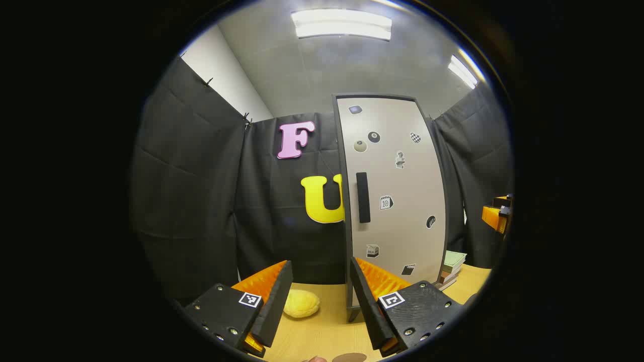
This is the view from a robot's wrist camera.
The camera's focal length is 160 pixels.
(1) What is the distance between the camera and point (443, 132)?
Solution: 1044 mm.
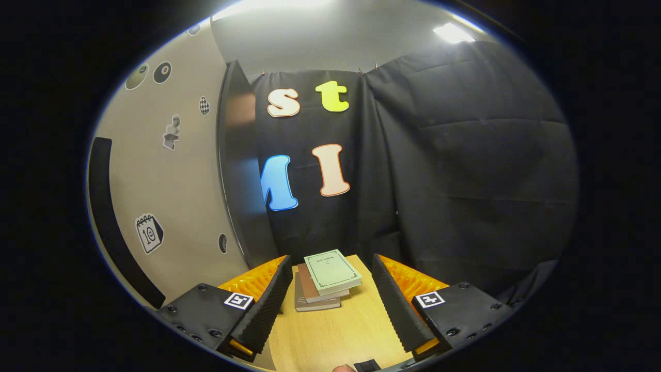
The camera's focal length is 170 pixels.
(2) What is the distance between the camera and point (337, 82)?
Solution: 889 mm.
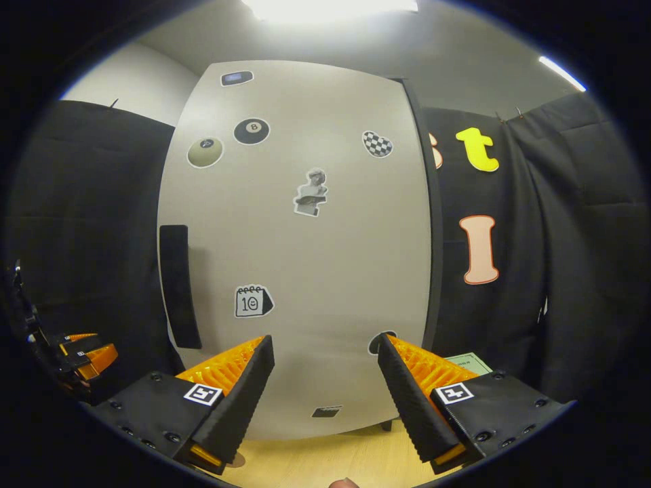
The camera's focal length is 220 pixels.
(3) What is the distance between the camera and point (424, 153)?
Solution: 283 mm.
